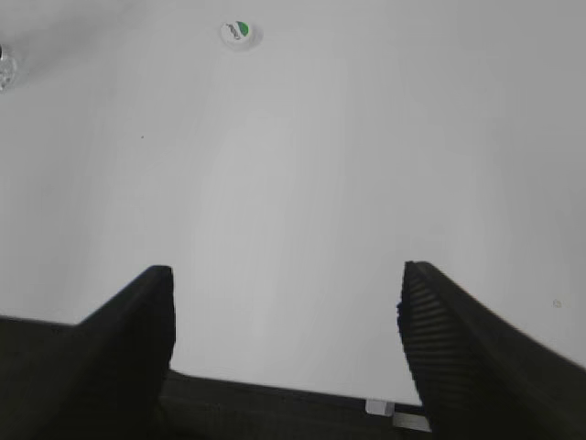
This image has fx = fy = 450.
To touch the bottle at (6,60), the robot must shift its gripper 24.9 cm left, 2.2 cm up and 33.1 cm forward.
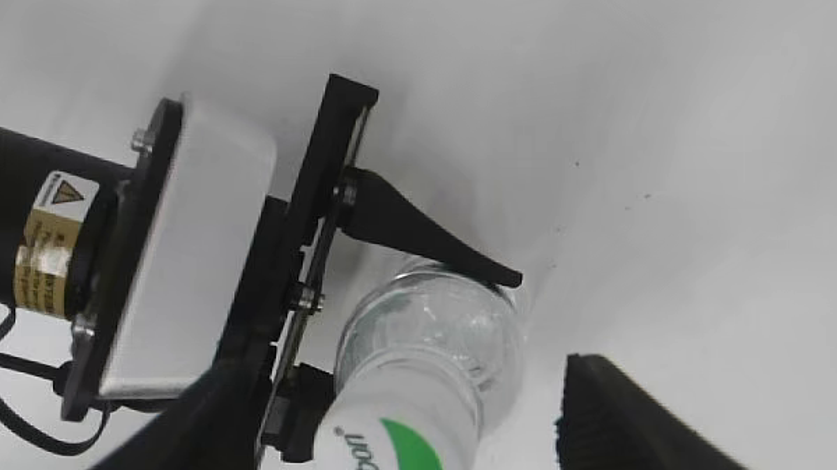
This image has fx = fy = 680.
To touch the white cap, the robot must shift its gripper 0.3 cm left, 1.2 cm down and 0.7 cm forward.
